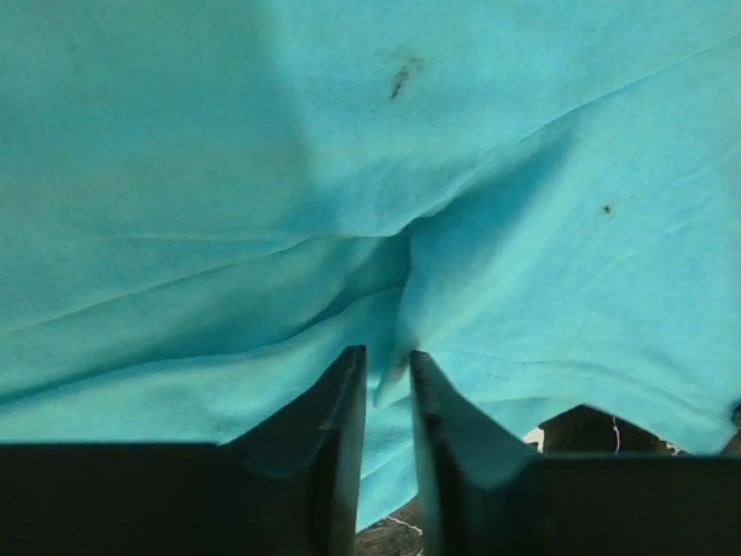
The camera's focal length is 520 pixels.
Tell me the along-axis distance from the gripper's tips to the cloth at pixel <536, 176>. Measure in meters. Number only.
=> 0.041
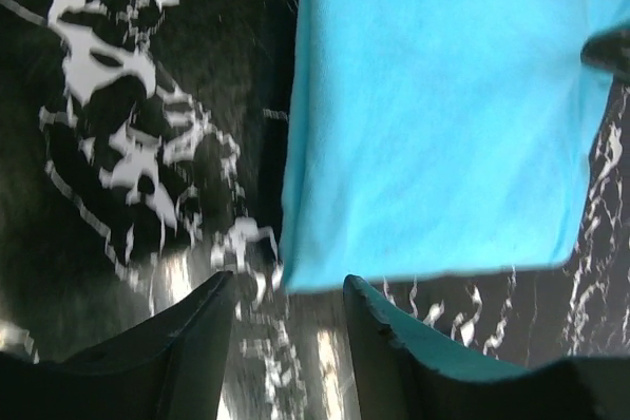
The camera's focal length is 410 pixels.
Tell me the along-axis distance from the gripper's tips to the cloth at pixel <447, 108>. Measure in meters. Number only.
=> 0.082
